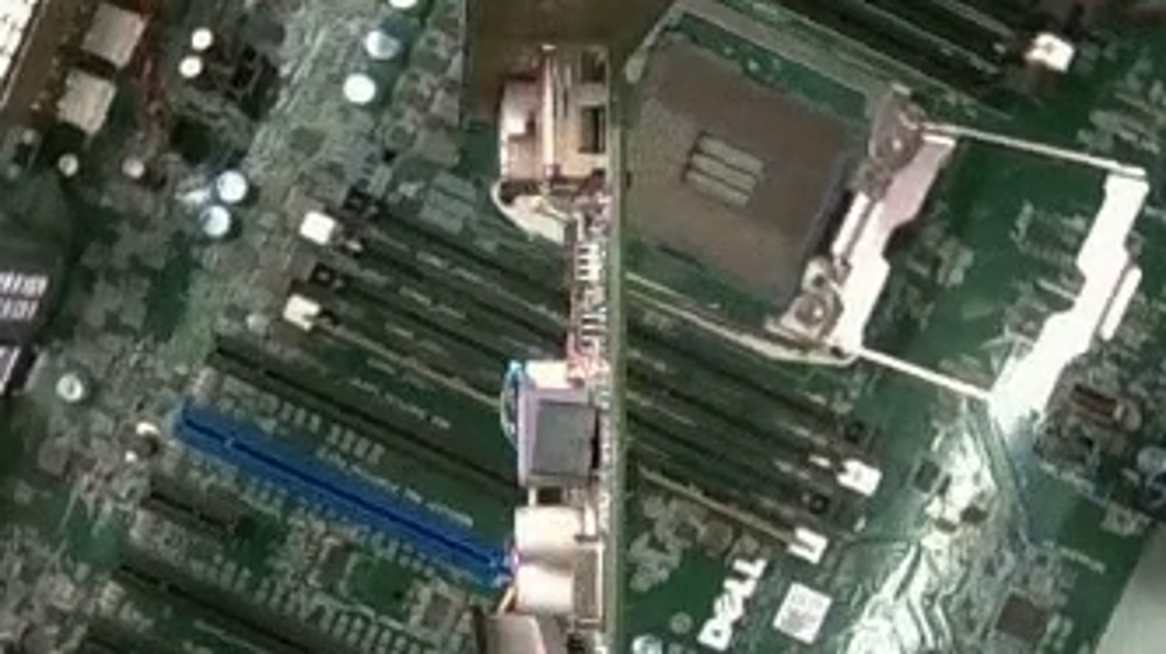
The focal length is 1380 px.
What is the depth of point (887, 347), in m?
0.356
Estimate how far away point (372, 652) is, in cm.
36.1
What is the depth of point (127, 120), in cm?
35.1
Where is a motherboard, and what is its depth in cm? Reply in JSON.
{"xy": [957, 232], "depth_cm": 35.4}
